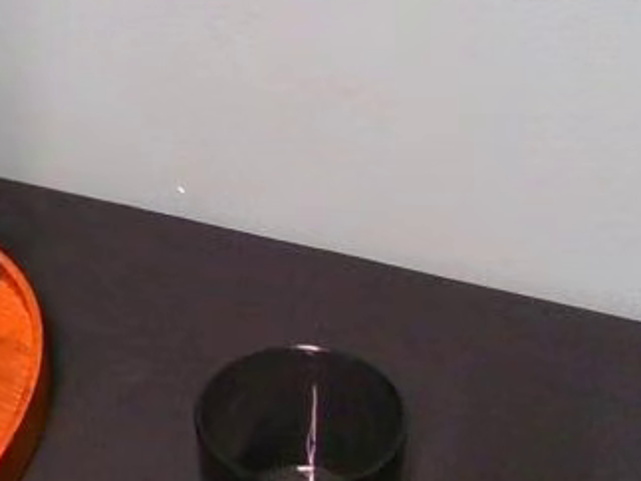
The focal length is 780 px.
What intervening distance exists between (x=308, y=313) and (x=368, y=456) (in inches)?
4.93

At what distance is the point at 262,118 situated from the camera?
43.8 cm

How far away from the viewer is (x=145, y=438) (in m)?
0.31

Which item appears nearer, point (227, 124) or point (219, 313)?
point (219, 313)

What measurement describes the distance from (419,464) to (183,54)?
0.855 feet

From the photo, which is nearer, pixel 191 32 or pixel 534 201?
pixel 534 201

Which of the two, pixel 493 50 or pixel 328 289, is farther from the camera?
pixel 328 289

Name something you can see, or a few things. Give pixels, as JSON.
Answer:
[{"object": "glass", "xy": [302, 478]}]

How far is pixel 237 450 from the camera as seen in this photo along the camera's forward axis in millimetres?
273

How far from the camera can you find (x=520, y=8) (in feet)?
1.19

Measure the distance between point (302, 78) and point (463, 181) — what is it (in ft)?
0.33

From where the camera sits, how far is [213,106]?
1.467 feet

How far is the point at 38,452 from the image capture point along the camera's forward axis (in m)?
0.30

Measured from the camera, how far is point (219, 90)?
1.446 feet

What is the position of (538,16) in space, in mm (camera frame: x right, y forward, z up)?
(96, 362, 99)

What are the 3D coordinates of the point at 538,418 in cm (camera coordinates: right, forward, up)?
(9.1, 32.9, -7.5)

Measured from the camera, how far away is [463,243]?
16.73 inches

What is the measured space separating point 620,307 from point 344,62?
7.39 inches
